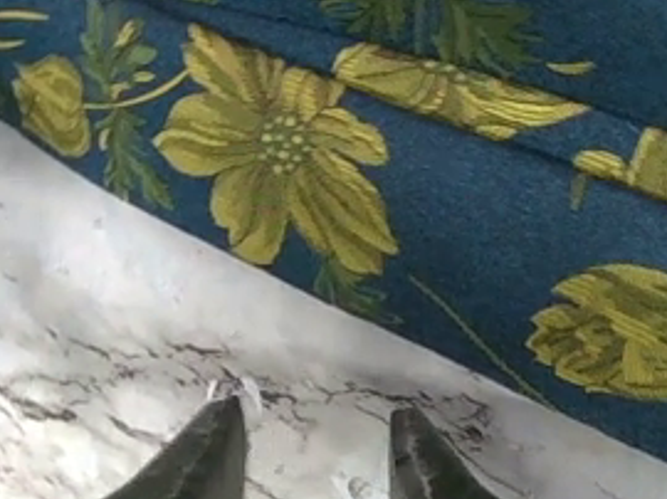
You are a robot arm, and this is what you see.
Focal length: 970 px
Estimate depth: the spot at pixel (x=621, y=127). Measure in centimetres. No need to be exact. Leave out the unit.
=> 13
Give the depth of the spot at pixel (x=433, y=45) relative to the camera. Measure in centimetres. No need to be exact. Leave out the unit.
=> 14
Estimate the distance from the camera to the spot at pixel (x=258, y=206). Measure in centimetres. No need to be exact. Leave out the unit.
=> 15
